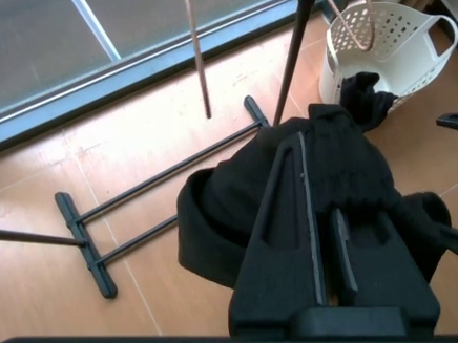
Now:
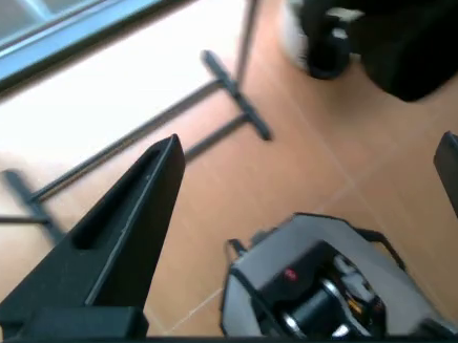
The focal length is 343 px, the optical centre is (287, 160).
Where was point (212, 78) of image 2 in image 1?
[253, 122]
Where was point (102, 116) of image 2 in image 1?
[148, 151]
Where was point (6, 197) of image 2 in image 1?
[57, 218]
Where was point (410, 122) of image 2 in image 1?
[447, 177]
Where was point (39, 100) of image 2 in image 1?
[96, 132]
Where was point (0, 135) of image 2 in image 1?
[59, 161]
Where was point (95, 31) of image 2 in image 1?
[152, 74]
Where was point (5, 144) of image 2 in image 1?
[62, 169]
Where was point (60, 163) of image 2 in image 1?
[106, 190]
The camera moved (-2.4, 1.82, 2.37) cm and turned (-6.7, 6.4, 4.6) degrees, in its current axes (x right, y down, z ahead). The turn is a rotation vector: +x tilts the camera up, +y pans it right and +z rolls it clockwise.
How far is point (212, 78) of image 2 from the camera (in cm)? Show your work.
Match in image 1: (253, 122)
Lens distortion: small
Without the rotation = (253, 122) rotated by (6.7, -6.4, -4.6) degrees = (208, 84)
Shift in y = 84 - 78 = 6 px, too small to triangulate
Depth: about 129.7 cm
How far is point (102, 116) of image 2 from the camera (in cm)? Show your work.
Match in image 1: (148, 151)
Lens distortion: small
Without the rotation = (148, 151) rotated by (6.7, -6.4, -4.6) degrees = (98, 123)
Shift in y = 123 - 116 = 7 px, too small to triangulate
Depth: about 118.7 cm
